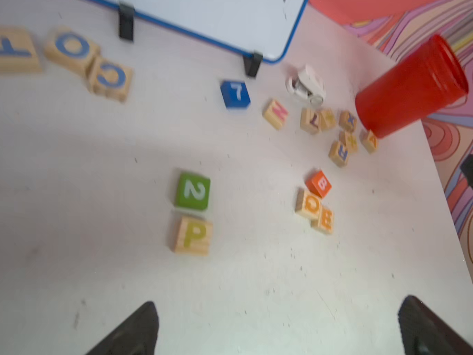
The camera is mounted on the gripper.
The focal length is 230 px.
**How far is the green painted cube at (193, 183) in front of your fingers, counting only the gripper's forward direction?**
0.141 m.

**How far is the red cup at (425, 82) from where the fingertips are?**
0.436 m.

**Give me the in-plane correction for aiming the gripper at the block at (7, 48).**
0.202 m to the left, then 0.095 m up.

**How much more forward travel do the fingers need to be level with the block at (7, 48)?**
0.141 m.

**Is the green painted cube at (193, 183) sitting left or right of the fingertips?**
Left.

